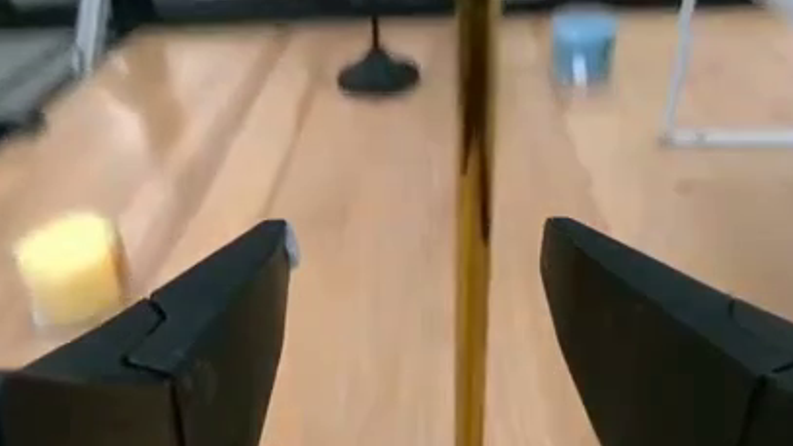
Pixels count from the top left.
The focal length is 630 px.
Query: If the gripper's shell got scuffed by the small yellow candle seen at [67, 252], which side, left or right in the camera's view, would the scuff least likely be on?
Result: right
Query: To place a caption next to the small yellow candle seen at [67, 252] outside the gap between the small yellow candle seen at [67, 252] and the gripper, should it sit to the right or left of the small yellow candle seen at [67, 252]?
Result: left
